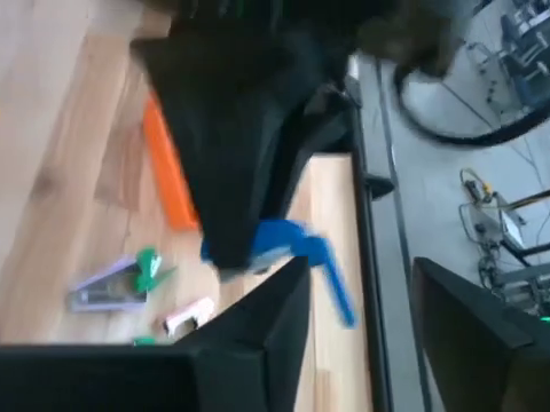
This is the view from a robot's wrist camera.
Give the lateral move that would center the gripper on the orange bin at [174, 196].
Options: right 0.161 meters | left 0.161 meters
left 0.161 meters
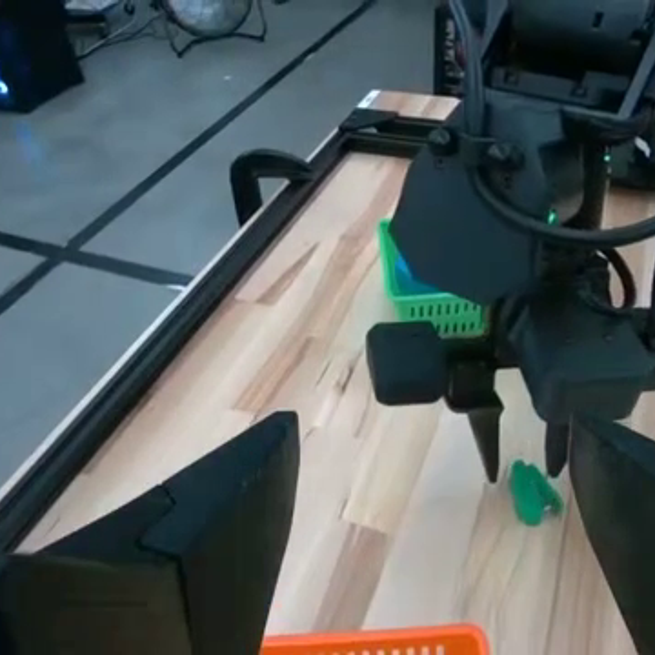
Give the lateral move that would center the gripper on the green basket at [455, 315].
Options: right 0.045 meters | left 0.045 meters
right 0.045 meters
